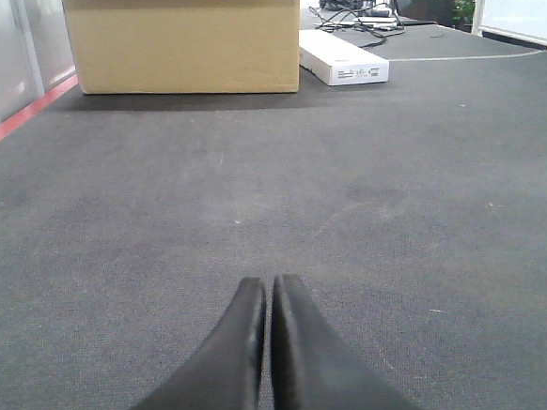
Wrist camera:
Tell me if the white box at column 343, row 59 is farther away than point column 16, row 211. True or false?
true
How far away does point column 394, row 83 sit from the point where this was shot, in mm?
It's about 1041 mm away.
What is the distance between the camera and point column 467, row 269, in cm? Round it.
Estimated at 41 cm.
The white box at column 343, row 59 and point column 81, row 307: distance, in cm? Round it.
~86 cm
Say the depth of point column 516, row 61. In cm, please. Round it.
Roughly 123 cm from the viewpoint.
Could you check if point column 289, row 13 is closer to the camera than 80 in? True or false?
true
